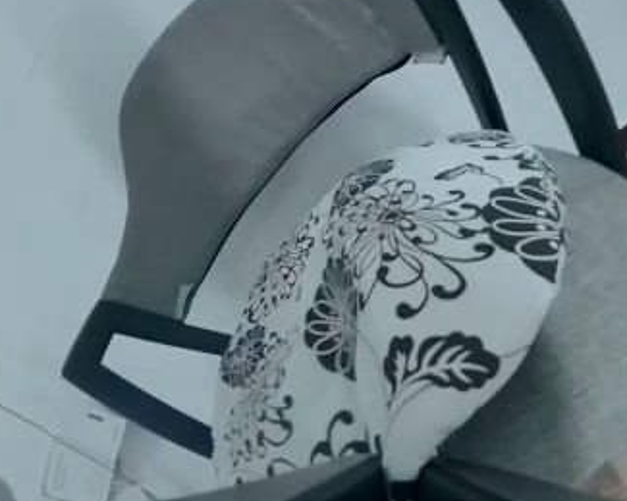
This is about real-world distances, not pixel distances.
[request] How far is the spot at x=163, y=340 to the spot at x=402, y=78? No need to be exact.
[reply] 559 mm.
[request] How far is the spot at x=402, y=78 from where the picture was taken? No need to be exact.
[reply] 484 mm.
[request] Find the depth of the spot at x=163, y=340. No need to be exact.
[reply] 371 mm.
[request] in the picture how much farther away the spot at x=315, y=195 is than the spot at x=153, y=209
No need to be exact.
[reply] 164 mm.
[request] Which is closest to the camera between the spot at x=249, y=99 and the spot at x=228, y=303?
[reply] The spot at x=249, y=99.
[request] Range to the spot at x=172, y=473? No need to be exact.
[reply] 787 mm.
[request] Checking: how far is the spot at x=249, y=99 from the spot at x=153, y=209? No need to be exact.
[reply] 200 mm.
